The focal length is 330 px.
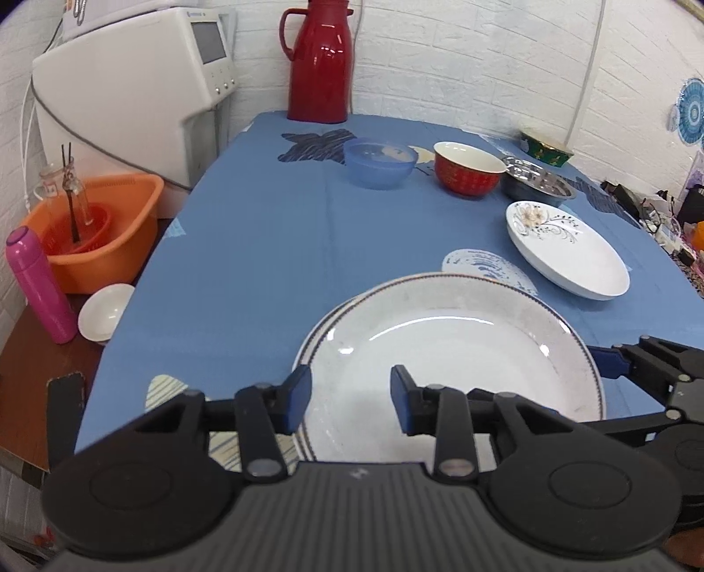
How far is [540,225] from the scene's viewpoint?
1.270 feet

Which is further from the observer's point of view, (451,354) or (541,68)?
(541,68)

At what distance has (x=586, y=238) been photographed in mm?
372

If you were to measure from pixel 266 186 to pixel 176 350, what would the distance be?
0.821 ft

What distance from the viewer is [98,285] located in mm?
397

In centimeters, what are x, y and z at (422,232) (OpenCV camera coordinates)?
(6.3, -6.4, 34.5)

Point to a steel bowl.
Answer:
[539, 182]

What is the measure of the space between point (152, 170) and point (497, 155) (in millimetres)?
734

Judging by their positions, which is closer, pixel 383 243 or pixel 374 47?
pixel 383 243

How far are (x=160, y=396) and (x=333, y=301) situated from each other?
14.7cm

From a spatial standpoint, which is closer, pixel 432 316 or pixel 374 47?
pixel 432 316

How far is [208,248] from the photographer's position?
28.3cm

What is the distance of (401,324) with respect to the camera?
0.191 metres

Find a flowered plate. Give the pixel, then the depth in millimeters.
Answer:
(567, 251), 364 millimeters

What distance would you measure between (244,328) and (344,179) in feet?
0.882

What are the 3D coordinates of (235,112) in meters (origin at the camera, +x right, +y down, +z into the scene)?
(-0.317, -0.444, 0.680)

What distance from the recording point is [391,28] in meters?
0.578

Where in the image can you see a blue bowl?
[380, 162]

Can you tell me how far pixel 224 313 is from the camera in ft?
0.760

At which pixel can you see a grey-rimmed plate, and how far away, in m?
[448, 352], 0.182 m

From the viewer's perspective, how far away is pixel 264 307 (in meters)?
0.241

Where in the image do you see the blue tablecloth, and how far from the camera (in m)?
(263, 246), 0.294 m

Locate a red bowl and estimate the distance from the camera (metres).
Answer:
[468,174], 0.386 metres
